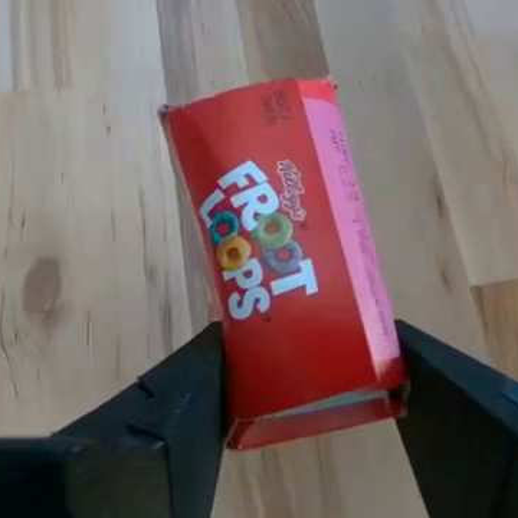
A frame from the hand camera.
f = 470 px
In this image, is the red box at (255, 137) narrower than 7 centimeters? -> yes
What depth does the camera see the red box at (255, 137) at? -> 3.7 inches
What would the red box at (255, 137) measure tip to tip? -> 2.8 inches
